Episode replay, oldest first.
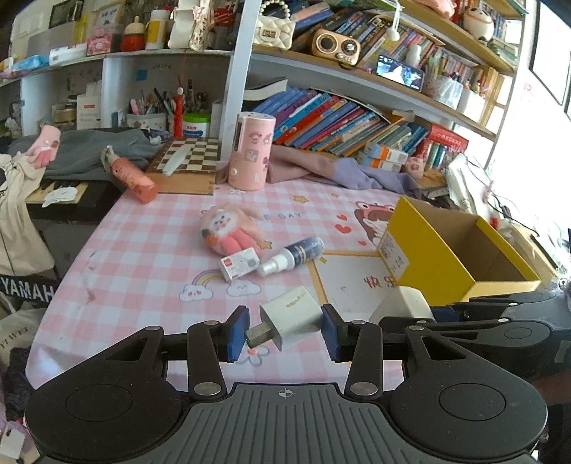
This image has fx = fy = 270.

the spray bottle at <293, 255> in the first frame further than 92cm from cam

No.

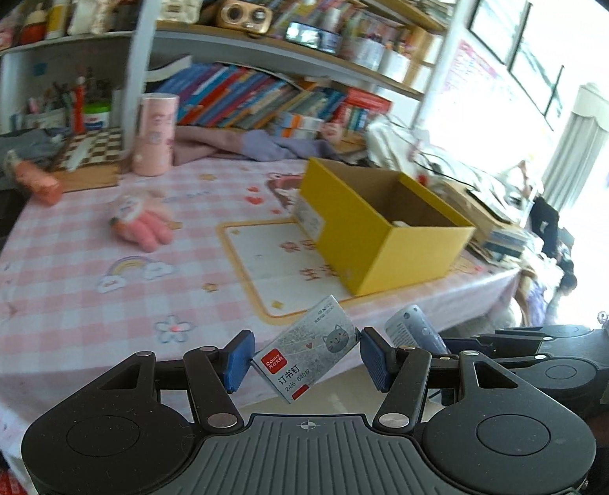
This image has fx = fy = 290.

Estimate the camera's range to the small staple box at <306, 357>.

13.0cm.

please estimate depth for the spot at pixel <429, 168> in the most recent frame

81.7cm.

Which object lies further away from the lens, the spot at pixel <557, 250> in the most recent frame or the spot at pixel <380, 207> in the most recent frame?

The spot at pixel <557, 250> in the most recent frame.

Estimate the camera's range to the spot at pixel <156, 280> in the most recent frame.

31.8cm.

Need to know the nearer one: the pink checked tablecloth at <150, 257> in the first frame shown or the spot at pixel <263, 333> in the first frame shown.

The spot at pixel <263, 333> in the first frame shown.

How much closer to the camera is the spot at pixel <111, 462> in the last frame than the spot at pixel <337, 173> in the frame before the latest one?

63.3cm.

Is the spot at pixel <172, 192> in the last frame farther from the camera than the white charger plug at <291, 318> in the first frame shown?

Yes.

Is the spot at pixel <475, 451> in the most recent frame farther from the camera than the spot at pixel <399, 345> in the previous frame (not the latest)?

No.

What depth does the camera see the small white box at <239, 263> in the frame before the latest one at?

34.6cm.

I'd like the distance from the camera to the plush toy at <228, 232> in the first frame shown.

36.9cm.

